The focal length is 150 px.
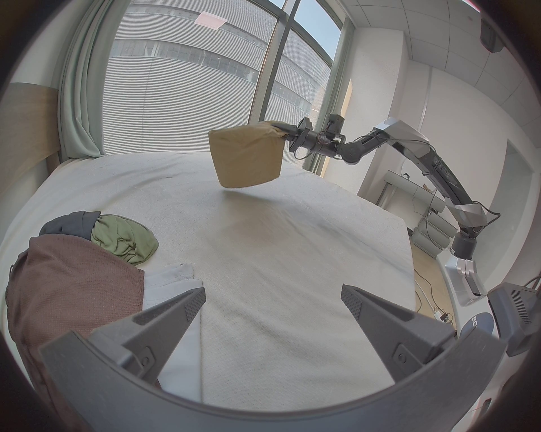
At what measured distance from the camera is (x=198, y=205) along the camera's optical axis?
377mm

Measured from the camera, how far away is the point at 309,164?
6.527ft

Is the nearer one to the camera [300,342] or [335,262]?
[300,342]

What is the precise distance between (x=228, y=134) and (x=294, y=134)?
18.4cm

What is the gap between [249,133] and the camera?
1.113ft

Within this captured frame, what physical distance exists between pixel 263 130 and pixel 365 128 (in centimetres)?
196.0

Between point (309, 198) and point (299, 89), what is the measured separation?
1.588 m

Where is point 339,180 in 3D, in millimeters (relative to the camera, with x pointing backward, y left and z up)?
(-1975, -1011, 517)

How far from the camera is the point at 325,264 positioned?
1.016ft

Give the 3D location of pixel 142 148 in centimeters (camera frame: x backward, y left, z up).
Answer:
(-80.5, 94.5, 50.8)

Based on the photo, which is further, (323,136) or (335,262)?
(323,136)

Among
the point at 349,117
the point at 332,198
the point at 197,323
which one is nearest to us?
the point at 197,323

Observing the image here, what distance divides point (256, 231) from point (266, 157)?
20.9cm

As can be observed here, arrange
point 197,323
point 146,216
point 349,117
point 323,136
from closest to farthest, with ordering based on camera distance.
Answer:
point 197,323, point 146,216, point 323,136, point 349,117

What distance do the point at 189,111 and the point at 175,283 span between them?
129.3 centimetres

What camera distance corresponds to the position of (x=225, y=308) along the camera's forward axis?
0.184m

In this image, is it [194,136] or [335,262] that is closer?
[335,262]

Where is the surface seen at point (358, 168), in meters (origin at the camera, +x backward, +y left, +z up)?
(-1.740, -1.190, 0.648)

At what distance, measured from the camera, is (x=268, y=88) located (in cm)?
110.8

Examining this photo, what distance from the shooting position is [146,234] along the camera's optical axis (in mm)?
217

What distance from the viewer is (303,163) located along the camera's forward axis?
199.7cm

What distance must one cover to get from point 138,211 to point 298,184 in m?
0.725

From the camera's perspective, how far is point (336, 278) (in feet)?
0.921
